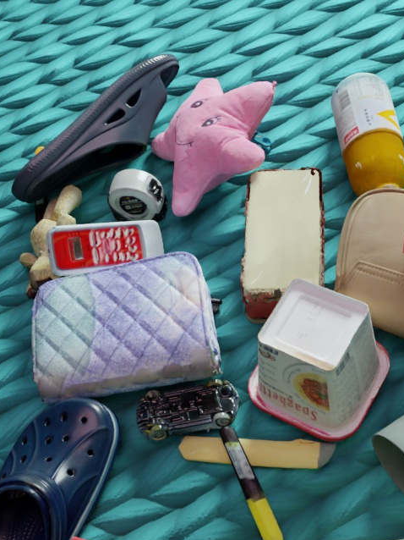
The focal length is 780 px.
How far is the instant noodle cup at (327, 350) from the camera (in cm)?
72.8
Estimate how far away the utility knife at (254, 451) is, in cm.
75.1
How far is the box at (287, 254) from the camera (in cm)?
83.3
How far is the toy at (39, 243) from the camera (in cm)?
92.5
